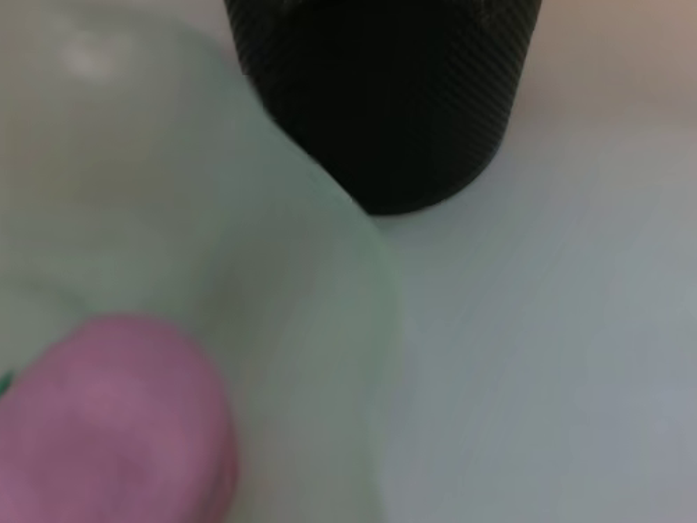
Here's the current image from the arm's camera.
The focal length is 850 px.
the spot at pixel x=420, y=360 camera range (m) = 0.24
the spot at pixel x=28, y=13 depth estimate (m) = 0.25
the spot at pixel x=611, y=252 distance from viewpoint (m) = 0.25
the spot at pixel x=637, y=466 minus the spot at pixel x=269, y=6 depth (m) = 0.04
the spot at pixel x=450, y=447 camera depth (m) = 0.23
